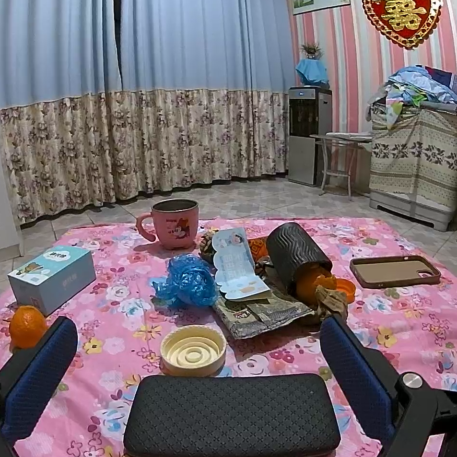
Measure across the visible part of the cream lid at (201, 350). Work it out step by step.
Actual size ~ 6.0 cm
Edge pixels: (160, 350), (226, 350)
Size in the image = 226 - 160 = 66 px
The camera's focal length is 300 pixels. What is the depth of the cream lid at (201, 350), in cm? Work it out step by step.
Distance from the camera = focal length * actual size / size in the image = 300 * 6.0 / 66 = 27.3 cm
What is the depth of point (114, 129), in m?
2.199
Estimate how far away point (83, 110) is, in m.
2.044
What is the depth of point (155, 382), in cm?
21.6
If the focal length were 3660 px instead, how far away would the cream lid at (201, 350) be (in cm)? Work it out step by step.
Distance from the camera = focal length * actual size / size in the image = 3660 * 6.0 / 66 = 332.7 cm
